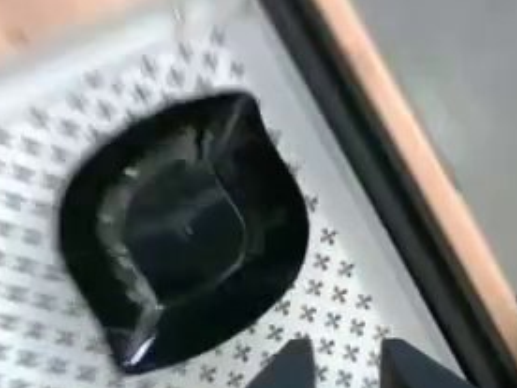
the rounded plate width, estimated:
8.8cm
